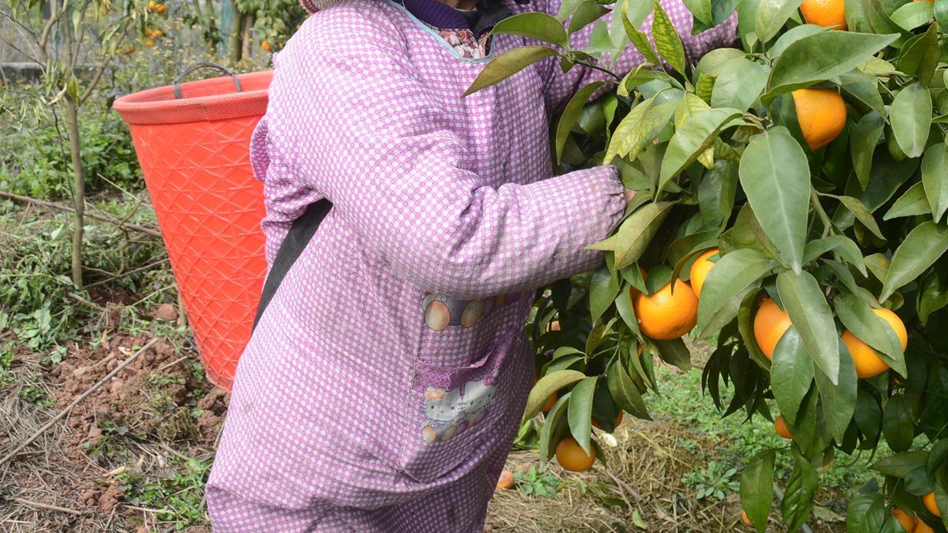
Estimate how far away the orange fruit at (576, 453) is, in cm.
119.4
